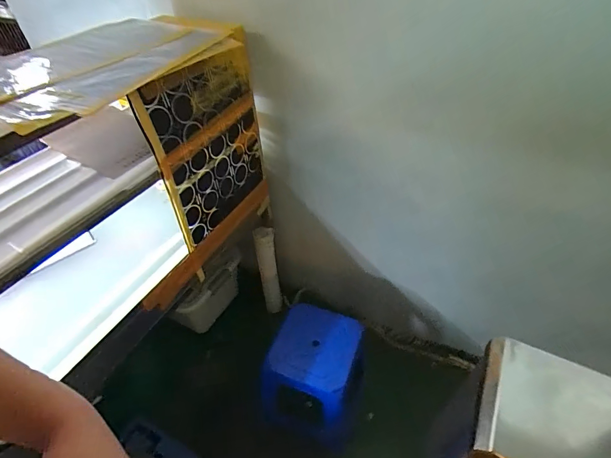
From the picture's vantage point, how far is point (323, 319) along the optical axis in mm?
1183

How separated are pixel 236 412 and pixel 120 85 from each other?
4.799 ft

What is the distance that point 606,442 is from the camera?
0.45m

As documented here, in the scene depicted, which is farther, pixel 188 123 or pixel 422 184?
pixel 422 184

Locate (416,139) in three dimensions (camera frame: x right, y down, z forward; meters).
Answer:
(0.367, -0.295, 1.161)

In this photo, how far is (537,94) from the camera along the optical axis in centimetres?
96.0

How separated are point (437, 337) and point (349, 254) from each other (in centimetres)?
49.5

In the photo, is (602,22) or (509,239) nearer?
(602,22)

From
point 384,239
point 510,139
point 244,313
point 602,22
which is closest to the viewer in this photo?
point 602,22

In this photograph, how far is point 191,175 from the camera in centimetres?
89.6

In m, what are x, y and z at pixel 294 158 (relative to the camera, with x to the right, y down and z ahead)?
(-0.038, -0.249, 1.244)

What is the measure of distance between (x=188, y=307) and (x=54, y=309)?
1.356ft

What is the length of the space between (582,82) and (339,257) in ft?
3.24

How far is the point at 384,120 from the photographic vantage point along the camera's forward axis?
43.22 inches

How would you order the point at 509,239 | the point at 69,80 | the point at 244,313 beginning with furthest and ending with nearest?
the point at 244,313, the point at 509,239, the point at 69,80

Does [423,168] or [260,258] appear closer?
[423,168]

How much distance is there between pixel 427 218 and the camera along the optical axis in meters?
1.36

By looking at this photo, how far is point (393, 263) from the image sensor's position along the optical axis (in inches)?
57.60

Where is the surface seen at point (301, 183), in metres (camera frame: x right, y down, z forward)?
(-0.017, -0.173, 1.345)

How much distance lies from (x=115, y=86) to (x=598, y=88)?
44.54 inches

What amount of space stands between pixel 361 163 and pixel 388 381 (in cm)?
94.5

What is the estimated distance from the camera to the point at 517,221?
119.9cm

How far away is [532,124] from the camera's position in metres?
1.01
